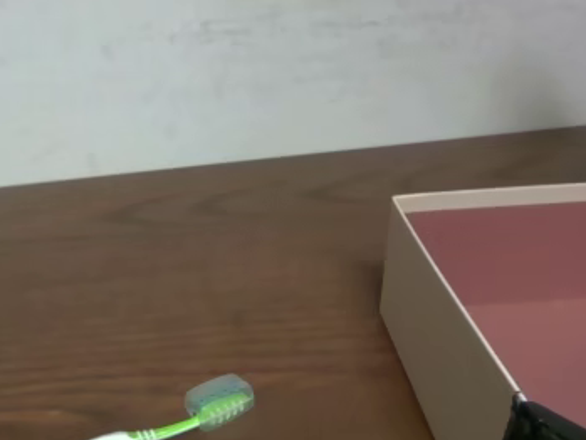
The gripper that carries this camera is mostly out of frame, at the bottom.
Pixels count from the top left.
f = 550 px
<question>The box located at (571, 298) vs the toothbrush located at (220, 398), closer to tool tip?</question>
<answer>the toothbrush</answer>
